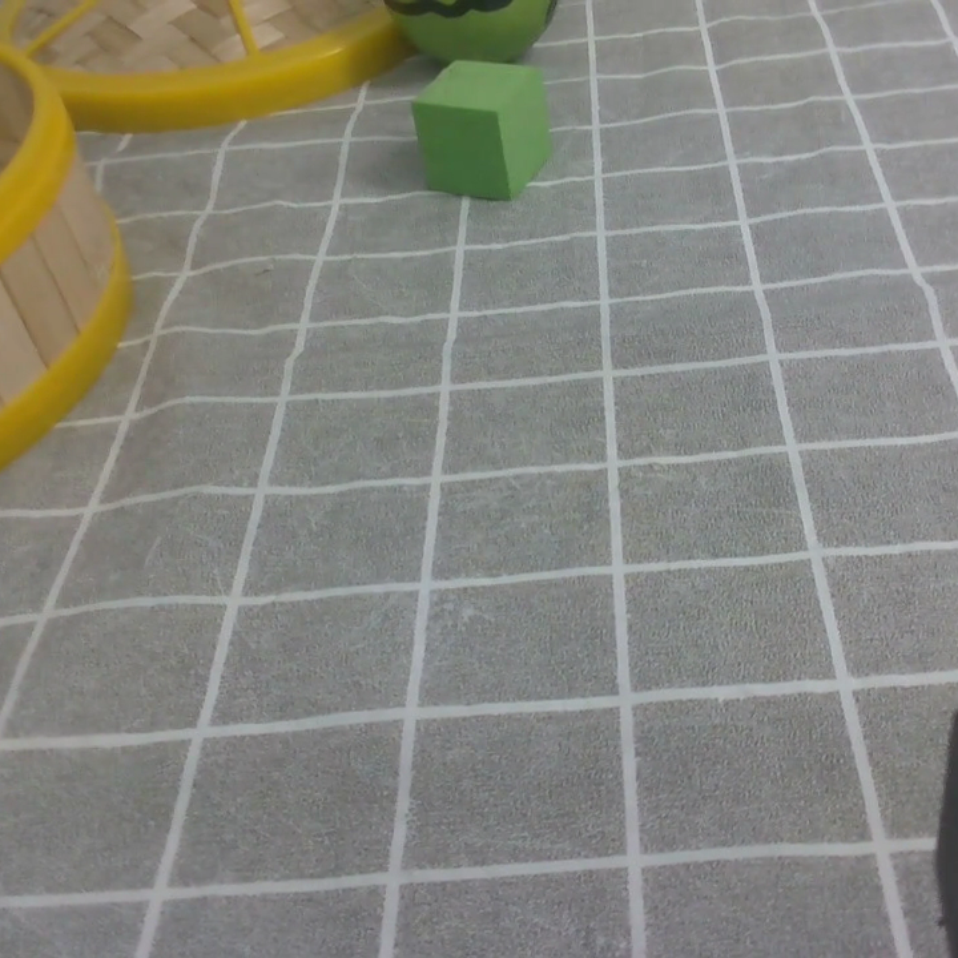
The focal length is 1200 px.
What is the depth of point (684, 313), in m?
0.382
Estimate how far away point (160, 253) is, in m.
0.443
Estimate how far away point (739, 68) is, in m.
0.502
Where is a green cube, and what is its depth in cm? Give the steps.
Location: (482, 117)
Opposite edges: (481, 63), (481, 197)
Size in pixels = 197 − 63 = 134 px
True size ≈ 4.9 cm
Distance from the camera = focal length × true size / size in pixels = 1200 × 4.9 / 134 = 43.9 cm
